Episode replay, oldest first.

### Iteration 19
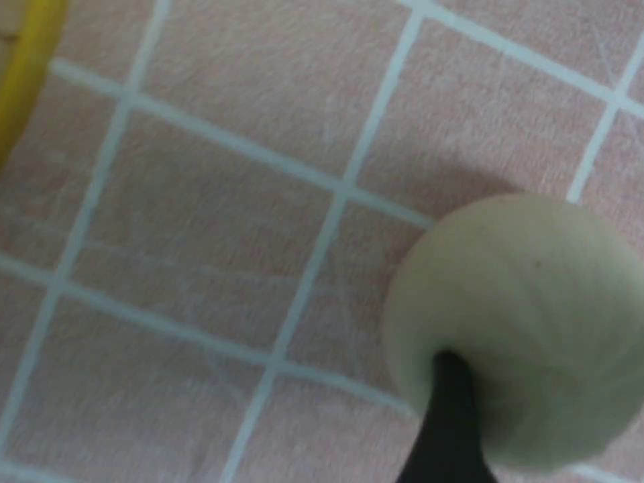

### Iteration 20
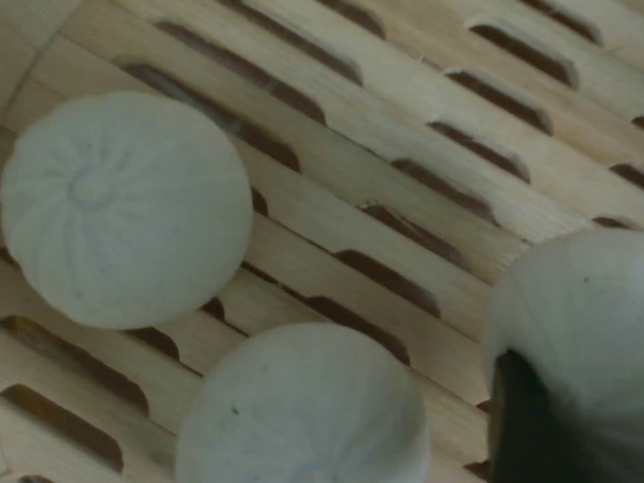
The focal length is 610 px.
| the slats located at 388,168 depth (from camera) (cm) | 15.4 |
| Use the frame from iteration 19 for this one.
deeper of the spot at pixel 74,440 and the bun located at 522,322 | spot at pixel 74,440 |
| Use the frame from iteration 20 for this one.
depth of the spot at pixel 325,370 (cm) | 11.4 |
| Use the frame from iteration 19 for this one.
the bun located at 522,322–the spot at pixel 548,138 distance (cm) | 5.7 |
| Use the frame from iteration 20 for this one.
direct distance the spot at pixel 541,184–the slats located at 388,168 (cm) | 3.9 |
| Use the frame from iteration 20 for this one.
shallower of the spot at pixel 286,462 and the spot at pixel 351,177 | spot at pixel 286,462 |
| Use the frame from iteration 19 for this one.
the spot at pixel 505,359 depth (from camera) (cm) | 10.8 |
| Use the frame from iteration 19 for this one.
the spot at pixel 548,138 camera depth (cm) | 14.4 |
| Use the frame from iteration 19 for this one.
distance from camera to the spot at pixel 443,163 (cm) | 14.3 |
